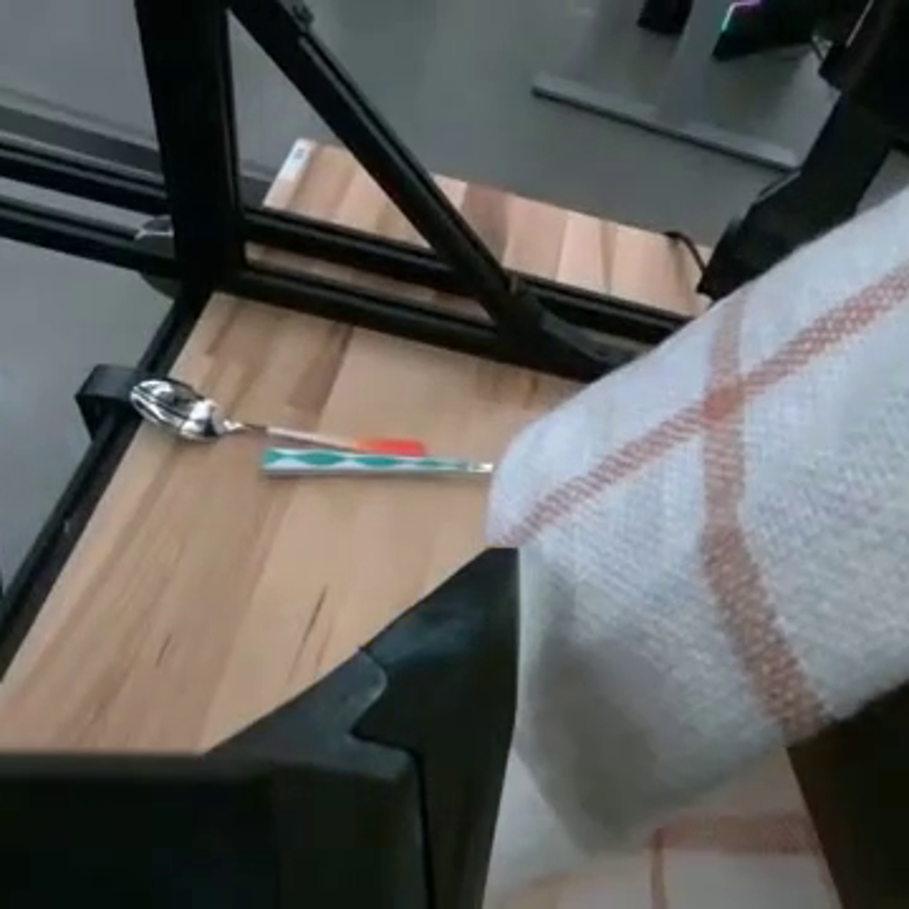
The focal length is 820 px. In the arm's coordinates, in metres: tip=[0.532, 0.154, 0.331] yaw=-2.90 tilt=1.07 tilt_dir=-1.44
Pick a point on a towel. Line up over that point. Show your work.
Towel: at (887, 433)
Going straight down, the gripper lands at: (629, 586)
Offset right in the picture ~ 0.014 m
Offset up in the picture ~ -0.005 m, after correcting for the viewing angle (in raw pixels, the point is above the landing spot)
Picture right, in the arm's axes = (cos(yaw), sin(yaw)) = (cos(-2.90), sin(-2.90)) = (-0.971, -0.239)
Picture up, in the arm's axes = (-sin(yaw), cos(yaw)) = (0.239, -0.971)
Move = offset right * picture right + offset up * picture up = 0.014 * (-0.971, -0.239) + (-0.005) * (0.239, -0.971) = (-0.015, 0.002) m
Target = tip + move = (0.532, 0.154) + (-0.015, 0.002) = (0.517, 0.156) m
Length of the move = sqrt((-0.015)**2 + 0.002**2) = 0.015 m
Lined up already (within 0.02 m)? 0.015 < 0.02, so yes
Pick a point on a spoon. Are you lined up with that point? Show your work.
Spoon: at (180, 412)
Going straight down, the gripper lands at: (629, 586)
Offset right in the picture ~ -0.170 m
Offset up in the picture ~ 0.262 m
Picture right, in the arm's axes = (cos(yaw), sin(yaw)) = (cos(-2.90), sin(-2.90)) = (-0.971, -0.239)
Picture up, in the arm's axes = (-sin(yaw), cos(yaw)) = (0.239, -0.971)
Move = offset right * picture right + offset up * picture up = -0.170 * (-0.971, -0.239) + 0.262 * (0.239, -0.971) = (0.228, -0.214) m
Target = tip + move = (0.532, 0.154) + (0.228, -0.214) = (0.760, -0.060) m
Length of the move = sqrt(0.228**2 + (-0.214)**2) = 0.313 m
Lined up (within 0.02 m)? 0.313 >= 0.02, so no
